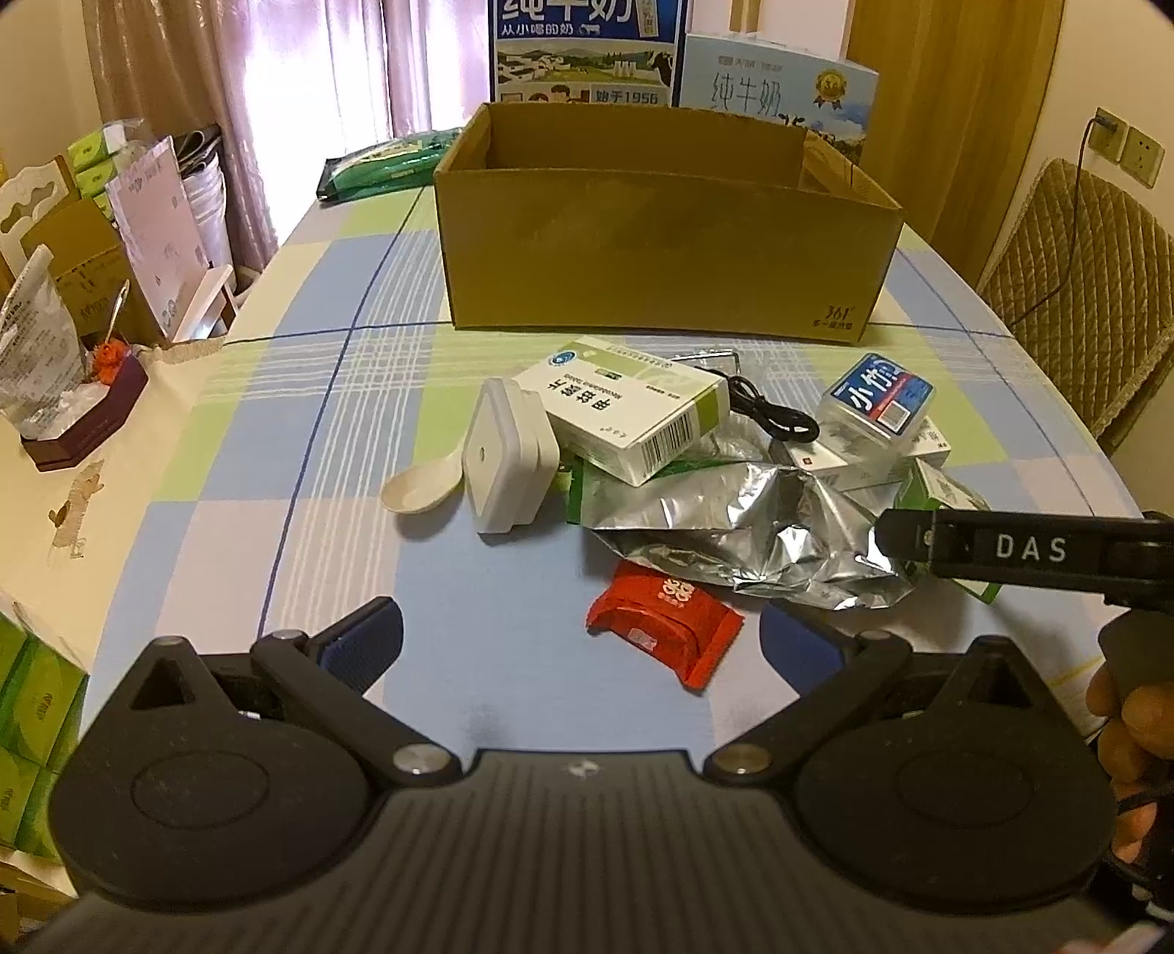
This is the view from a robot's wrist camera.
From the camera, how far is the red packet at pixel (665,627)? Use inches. 9.0 inches
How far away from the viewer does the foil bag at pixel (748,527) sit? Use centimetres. 24.8 centimetres
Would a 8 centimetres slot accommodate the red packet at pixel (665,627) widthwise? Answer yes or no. Yes
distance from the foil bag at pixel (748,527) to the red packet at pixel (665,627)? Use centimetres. 6.1 centimetres
